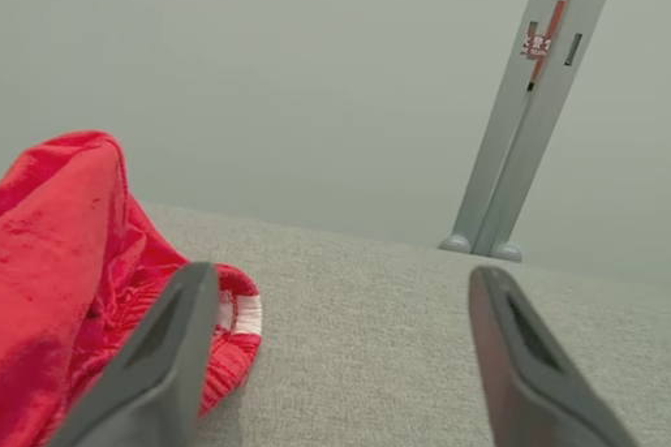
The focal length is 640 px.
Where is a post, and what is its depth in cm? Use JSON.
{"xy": [529, 117], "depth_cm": 71.3}
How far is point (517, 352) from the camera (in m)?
0.084
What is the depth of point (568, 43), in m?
0.673
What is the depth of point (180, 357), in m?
0.085
